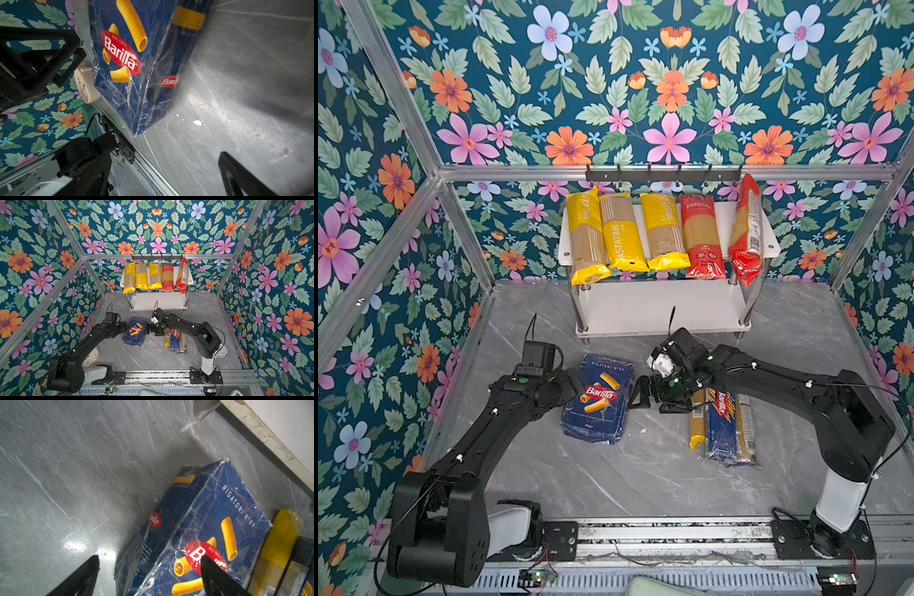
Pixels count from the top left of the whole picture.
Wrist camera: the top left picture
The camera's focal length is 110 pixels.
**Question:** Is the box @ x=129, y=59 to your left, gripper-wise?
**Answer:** yes

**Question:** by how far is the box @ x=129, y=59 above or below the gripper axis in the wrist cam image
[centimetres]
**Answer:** 6.4 centimeters up

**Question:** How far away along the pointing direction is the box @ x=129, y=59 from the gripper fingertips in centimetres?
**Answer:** 7.5 centimeters

